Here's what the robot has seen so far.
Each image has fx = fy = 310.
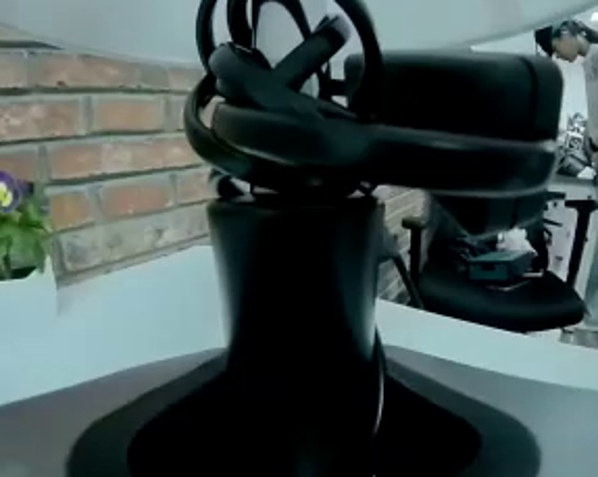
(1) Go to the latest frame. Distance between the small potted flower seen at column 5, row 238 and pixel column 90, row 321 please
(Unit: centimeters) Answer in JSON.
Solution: {"result_cm": 12.4}
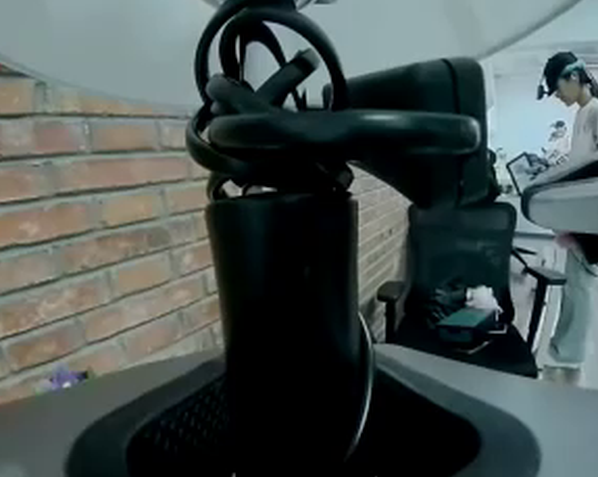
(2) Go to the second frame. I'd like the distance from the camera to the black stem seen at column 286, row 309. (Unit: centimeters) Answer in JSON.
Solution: {"result_cm": 6.5}
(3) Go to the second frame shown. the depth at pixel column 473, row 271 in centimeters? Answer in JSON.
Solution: {"result_cm": 129.3}
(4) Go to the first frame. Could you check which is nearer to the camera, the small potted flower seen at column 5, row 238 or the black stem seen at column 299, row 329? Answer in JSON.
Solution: {"result": "black stem"}
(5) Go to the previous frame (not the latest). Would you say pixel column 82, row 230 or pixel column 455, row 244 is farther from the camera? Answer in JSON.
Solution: {"result": "pixel column 455, row 244"}
